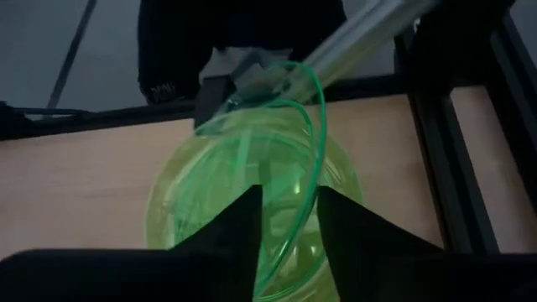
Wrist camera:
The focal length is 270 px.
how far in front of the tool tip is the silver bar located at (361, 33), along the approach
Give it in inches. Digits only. 2.9
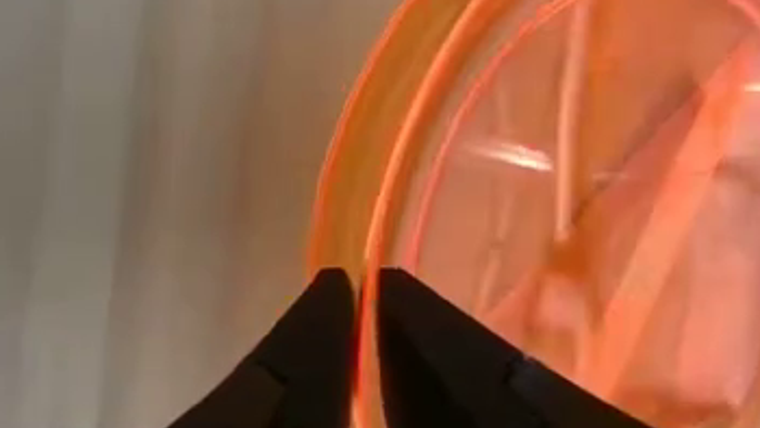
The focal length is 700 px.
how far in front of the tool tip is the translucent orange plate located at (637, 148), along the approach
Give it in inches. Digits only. 1.8
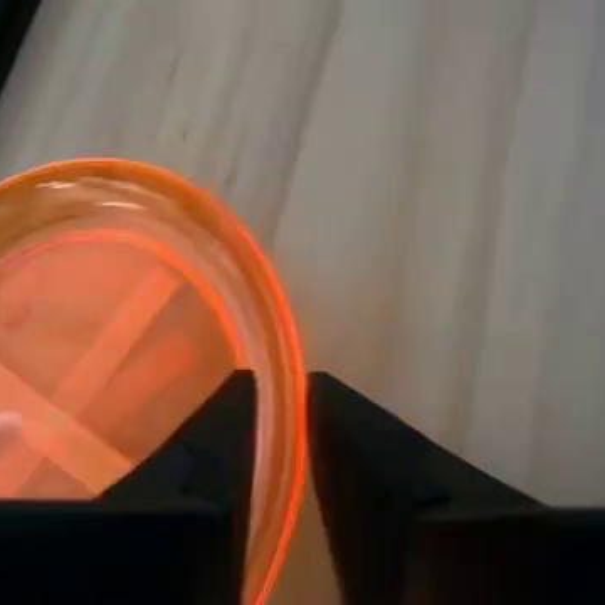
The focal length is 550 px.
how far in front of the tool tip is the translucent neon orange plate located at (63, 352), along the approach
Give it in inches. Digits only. 1.7
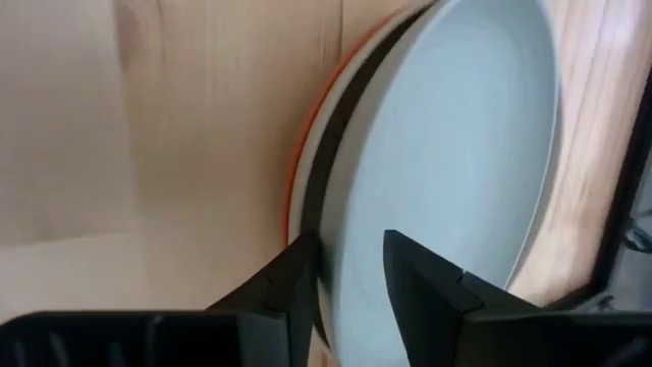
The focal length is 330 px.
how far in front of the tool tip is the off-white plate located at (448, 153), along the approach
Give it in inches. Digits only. 3.4
